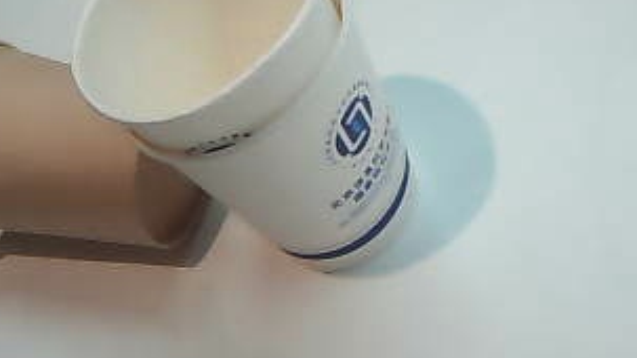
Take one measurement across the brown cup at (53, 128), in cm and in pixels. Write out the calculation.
True span ≈ 6.1 cm
Edge pixels: (44, 233), (60, 63)
Apparent span = sqrt((60 - 44)^2 + (233 - 63)^2) = 171 px
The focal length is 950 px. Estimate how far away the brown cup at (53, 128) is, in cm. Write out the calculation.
Depth = focal length * true span / apparent span = 950 * 6.1 / 171 = 33.9 cm
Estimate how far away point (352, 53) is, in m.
0.250
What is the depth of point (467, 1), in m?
0.359
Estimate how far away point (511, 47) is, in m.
0.336
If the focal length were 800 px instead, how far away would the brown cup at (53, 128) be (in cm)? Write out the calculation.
Depth = focal length * true span / apparent span = 800 * 6.1 / 171 = 28.5 cm
